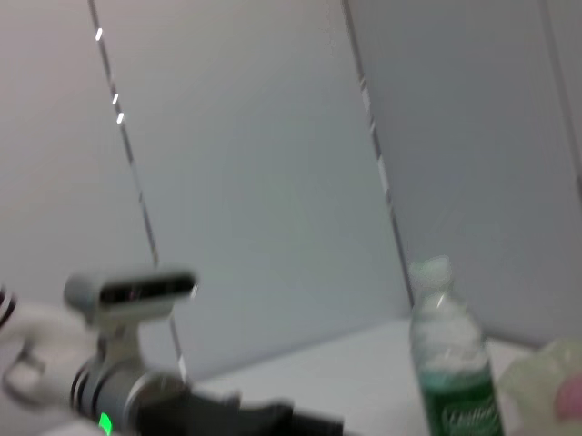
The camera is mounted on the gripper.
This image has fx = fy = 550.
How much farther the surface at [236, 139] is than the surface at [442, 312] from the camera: 0.424 meters.
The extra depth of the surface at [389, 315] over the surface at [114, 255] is 0.131 meters.
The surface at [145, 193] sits 0.804 meters from the camera.
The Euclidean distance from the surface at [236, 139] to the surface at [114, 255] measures 0.249 meters.
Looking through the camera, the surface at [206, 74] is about 0.832 meters away.
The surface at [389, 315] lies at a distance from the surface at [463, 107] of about 0.382 meters.
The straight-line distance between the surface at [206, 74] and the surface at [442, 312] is 0.560 meters.
